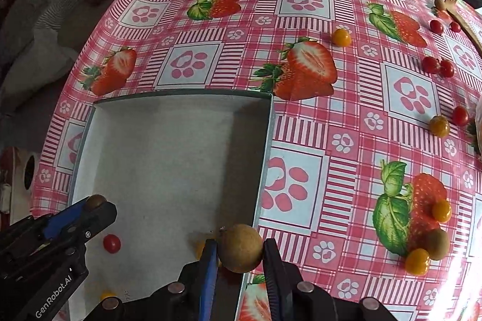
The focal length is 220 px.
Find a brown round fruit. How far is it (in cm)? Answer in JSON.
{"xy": [241, 242], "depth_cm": 10.7}
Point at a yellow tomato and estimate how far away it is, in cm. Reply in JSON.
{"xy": [416, 265], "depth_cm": 12.9}
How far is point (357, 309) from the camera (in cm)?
6.2
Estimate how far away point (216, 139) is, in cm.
19.8
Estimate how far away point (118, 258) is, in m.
0.207
